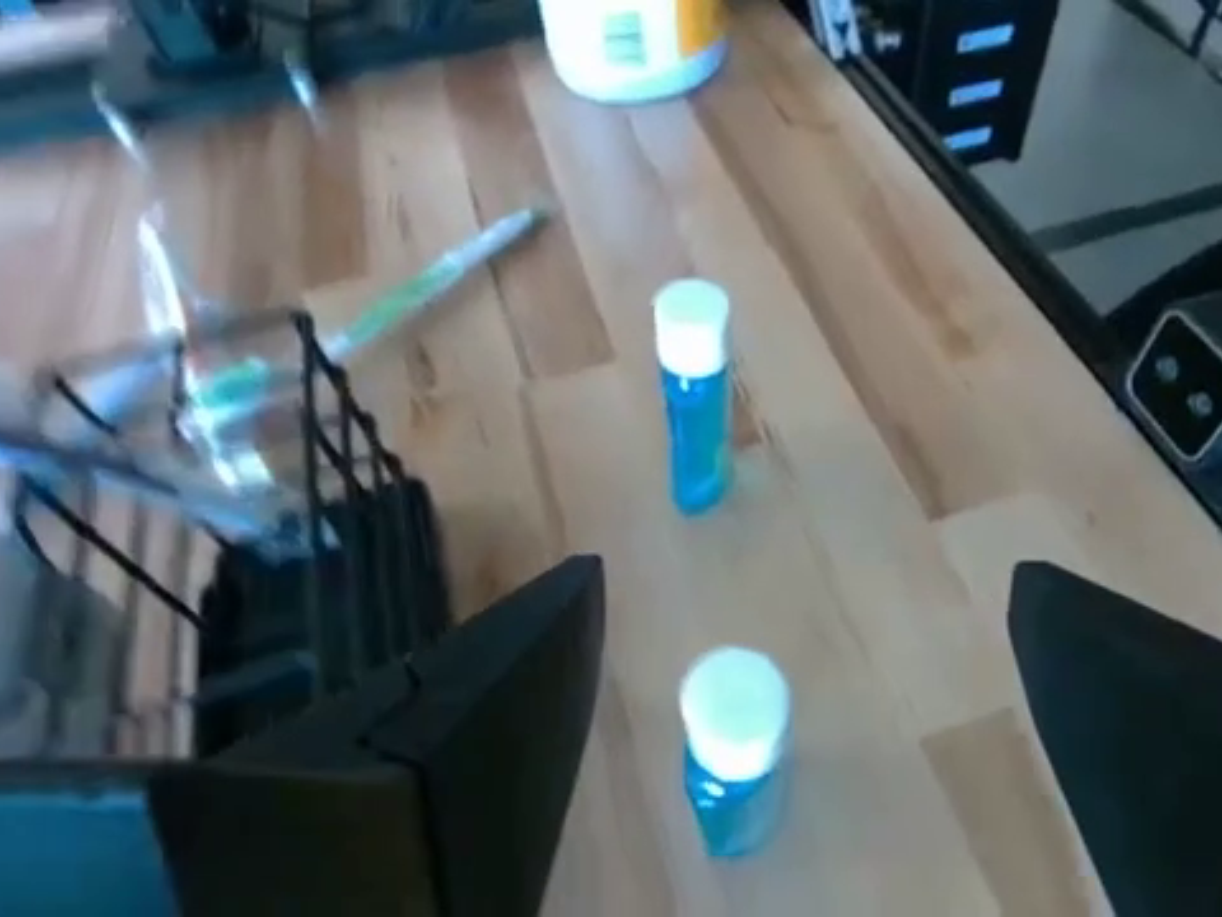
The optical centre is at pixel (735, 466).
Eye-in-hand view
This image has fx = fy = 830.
Relative to the camera, what is the 3D location of the small blue bottle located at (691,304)? Give three values in millimetres along the axes x forward, y right, z down.
Answer: (248, -13, -48)
